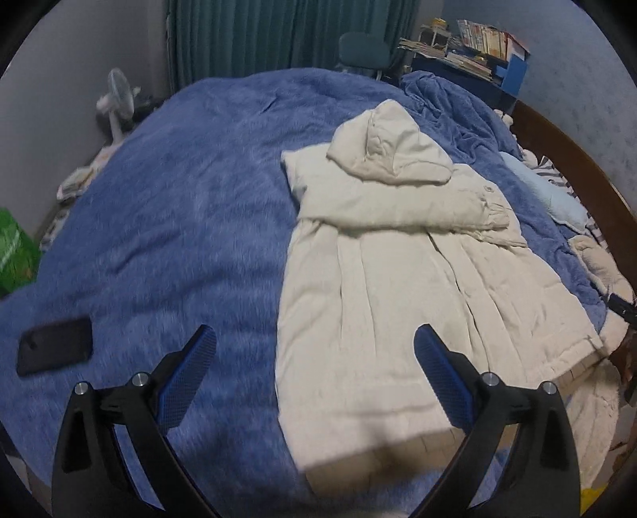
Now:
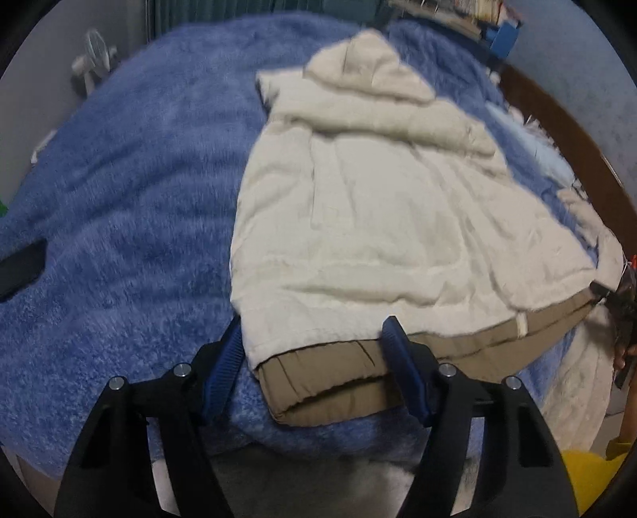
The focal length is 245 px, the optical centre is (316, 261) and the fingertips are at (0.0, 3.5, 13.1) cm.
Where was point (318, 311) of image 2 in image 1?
[345, 432]
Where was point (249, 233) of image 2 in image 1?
[289, 362]
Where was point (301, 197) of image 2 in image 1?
[331, 317]
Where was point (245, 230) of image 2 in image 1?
[286, 358]
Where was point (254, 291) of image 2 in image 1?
[297, 420]
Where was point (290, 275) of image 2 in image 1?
[323, 403]
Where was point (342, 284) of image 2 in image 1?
[363, 406]
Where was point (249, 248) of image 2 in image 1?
[290, 379]
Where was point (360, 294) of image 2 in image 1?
[376, 412]
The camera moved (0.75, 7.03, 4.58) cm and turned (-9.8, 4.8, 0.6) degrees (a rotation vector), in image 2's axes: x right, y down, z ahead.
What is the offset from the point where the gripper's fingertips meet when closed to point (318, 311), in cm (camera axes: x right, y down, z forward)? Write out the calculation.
In image 1: (345, 432)
Lens distortion: too large to triangulate
Depth by eye: about 13.1 cm
Right of the camera = (x - centre x) * depth / focal length = (318 - 316) * 13.1 / 245 = 0.1 cm
Down from the camera = (y - centre y) * depth / focal length = (311 - 261) * 13.1 / 245 = 2.7 cm
Offset = (right, down, depth) - fingertips = (0.1, 2.7, 13.1) - (0.0, 3.5, 13.1) = (0.1, -0.8, 0.0) cm
Between the fingers? yes
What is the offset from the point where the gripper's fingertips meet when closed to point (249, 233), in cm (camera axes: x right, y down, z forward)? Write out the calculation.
In image 1: (289, 362)
Lens distortion: too large to triangulate
Depth by eye: about 17.0 cm
Right of the camera: about -4.8 cm
Down from the camera: about -2.0 cm
Offset = (right, down, depth) - fingertips = (-4.8, -2.0, 17.0) - (0.0, 3.5, 13.1) = (-4.8, -5.5, 3.9) cm
Between the fingers? no
